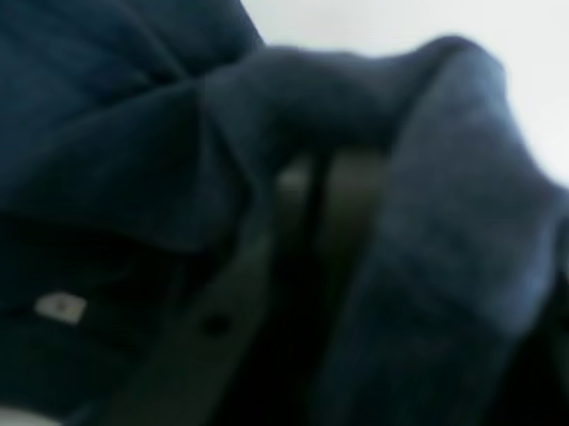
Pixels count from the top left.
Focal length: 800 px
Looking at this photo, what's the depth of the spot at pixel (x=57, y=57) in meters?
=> 0.217
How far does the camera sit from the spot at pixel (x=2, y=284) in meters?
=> 0.209
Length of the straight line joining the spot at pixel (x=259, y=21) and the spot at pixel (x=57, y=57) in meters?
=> 0.109
